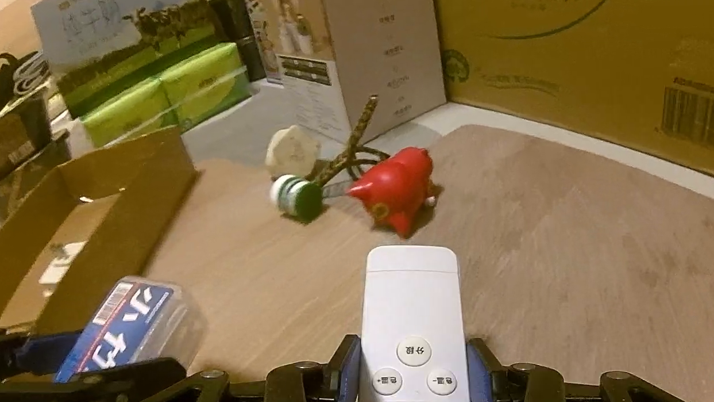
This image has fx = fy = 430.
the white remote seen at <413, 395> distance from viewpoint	125 mm
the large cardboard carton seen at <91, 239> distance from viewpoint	254 mm
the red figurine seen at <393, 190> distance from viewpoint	292 mm
